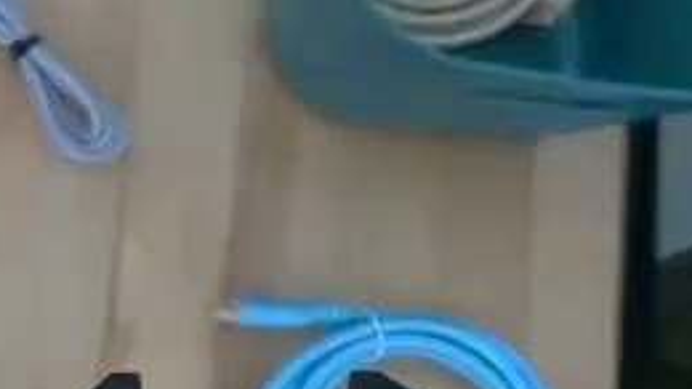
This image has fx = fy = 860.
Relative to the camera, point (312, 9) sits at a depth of 12.4 in.
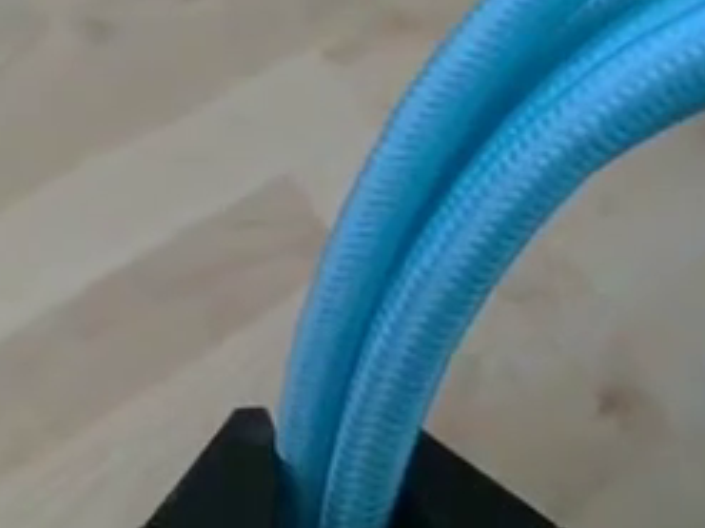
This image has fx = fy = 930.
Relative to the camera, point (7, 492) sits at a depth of 12.9 in.
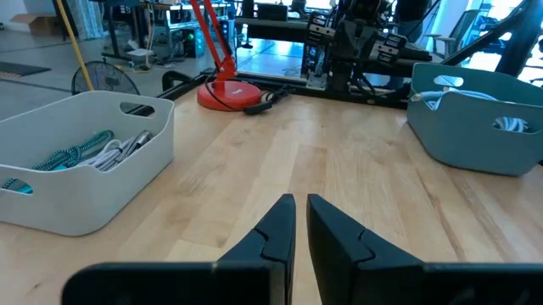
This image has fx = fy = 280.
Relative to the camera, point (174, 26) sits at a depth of 149.5 in.
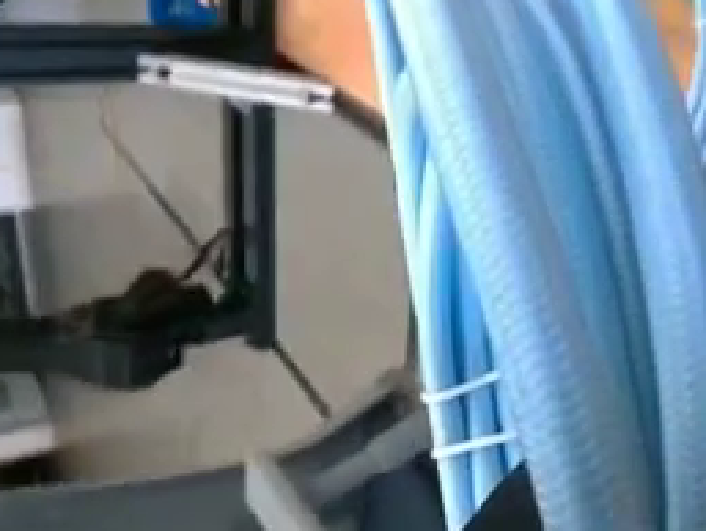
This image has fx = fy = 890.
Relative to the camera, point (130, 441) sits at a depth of 225.9 in.
